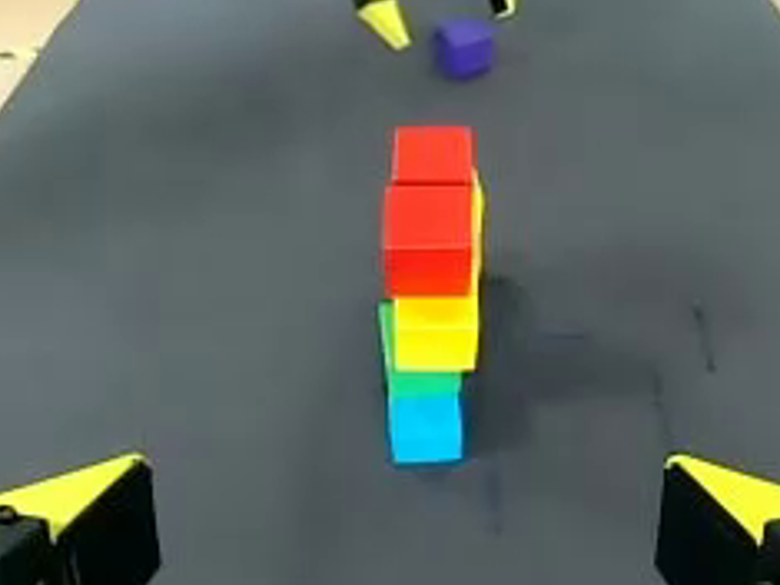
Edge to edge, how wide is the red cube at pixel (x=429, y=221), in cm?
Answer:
The span of the red cube at pixel (x=429, y=221) from edge to edge is 3 cm.
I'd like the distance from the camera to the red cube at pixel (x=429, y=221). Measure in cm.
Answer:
The range from the camera to the red cube at pixel (x=429, y=221) is 24 cm.
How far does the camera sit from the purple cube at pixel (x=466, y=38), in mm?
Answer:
The range from the camera to the purple cube at pixel (x=466, y=38) is 486 mm.
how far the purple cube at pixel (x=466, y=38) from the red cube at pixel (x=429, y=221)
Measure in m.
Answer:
Between the purple cube at pixel (x=466, y=38) and the red cube at pixel (x=429, y=221), the distance is 0.28 m.
